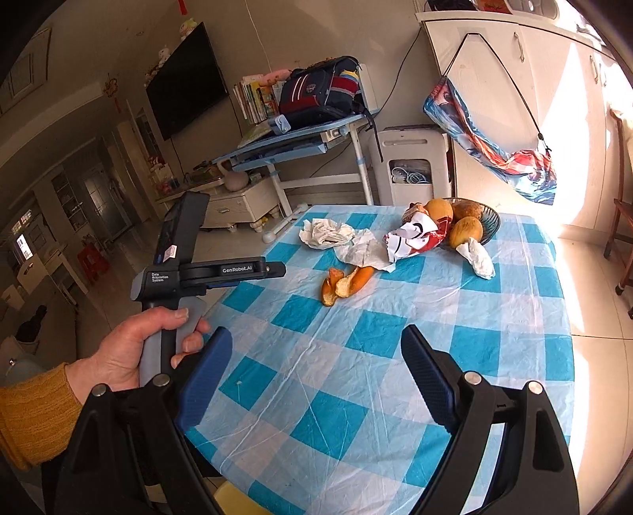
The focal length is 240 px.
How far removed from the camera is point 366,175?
1.14 metres

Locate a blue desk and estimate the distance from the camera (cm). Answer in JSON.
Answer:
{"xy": [293, 146], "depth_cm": 98.0}

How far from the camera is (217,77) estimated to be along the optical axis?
1240mm

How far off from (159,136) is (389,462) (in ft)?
10.65

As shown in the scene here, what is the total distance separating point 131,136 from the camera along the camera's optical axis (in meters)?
2.66

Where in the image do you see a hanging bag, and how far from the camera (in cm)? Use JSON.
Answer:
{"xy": [495, 146], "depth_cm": 66.7}

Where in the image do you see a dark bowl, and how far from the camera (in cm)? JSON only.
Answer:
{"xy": [491, 223], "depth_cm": 28.9}

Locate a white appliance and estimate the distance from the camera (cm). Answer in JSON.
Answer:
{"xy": [412, 166], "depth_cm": 98.5}

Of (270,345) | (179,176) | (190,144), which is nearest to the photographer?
(270,345)

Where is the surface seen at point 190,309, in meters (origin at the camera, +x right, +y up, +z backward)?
(-0.128, -0.044, -0.221)

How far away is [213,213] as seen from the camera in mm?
1719

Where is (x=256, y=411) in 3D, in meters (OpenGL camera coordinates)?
(-0.060, -0.144, -0.205)

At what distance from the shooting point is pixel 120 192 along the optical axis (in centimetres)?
351.7

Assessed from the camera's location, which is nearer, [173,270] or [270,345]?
[173,270]

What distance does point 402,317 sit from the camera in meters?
0.25

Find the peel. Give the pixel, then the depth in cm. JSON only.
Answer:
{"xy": [346, 283], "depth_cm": 30.3}

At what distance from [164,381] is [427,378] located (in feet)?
0.32

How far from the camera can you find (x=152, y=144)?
91.09 inches

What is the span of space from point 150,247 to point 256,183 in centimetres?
177.1

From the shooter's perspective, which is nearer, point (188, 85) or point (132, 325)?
point (132, 325)

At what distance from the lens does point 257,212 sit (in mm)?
1528

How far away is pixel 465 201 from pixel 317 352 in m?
0.32
